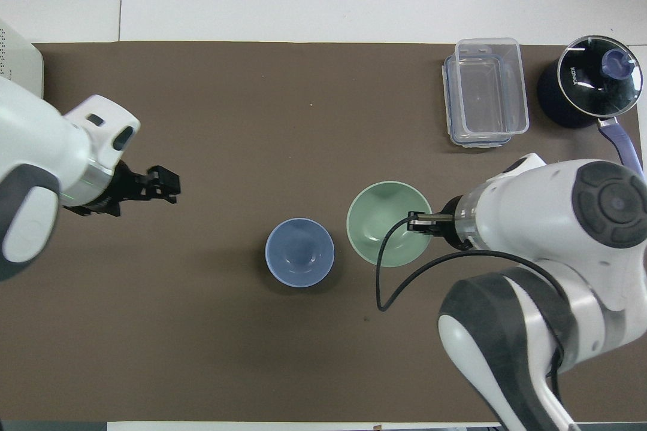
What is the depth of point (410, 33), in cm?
90.2
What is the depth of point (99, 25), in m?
0.91
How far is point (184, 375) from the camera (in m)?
0.82
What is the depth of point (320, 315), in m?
0.84
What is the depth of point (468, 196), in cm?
46.4
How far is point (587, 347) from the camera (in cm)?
33.6
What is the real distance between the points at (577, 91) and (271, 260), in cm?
71.9
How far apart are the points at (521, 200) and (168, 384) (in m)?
0.73
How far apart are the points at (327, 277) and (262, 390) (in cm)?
25.9
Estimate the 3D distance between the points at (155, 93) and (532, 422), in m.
0.86
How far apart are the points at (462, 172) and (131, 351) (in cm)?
77.6
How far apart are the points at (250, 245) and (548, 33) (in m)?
0.80
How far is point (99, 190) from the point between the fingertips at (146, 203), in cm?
18.1
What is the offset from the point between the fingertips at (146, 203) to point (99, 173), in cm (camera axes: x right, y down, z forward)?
1.5, -2.7, -19.1
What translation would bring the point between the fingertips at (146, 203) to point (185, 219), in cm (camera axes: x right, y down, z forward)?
0.6, 2.8, 21.6
